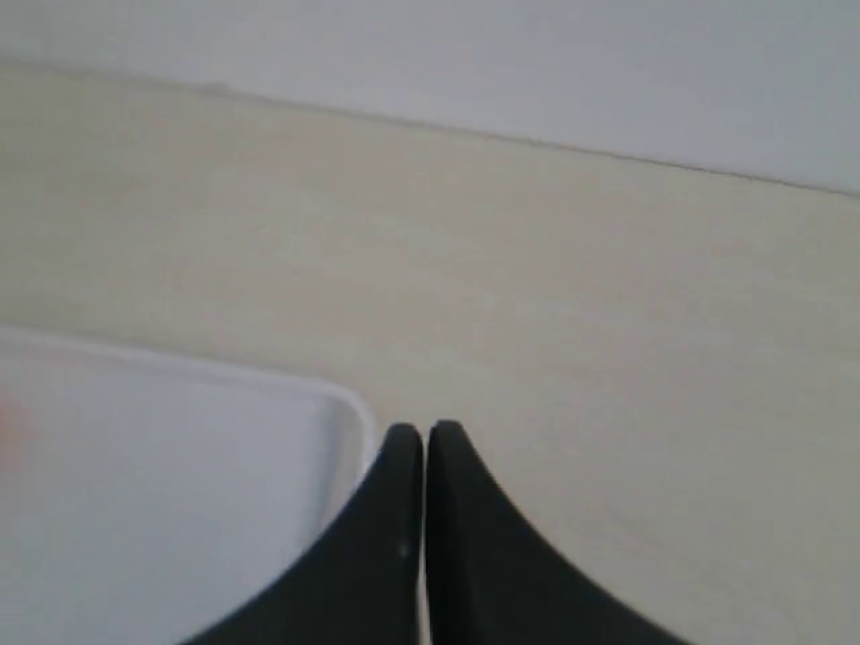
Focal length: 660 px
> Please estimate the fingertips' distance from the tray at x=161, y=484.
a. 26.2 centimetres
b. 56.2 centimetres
a
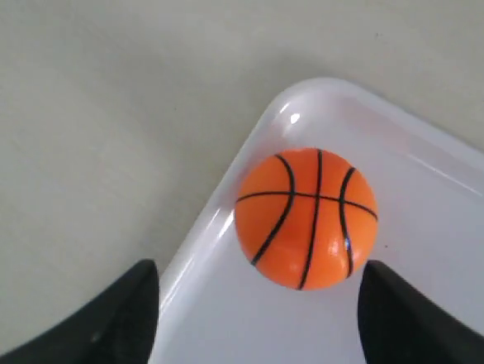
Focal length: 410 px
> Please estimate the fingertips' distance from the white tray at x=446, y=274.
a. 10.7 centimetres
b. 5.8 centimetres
a
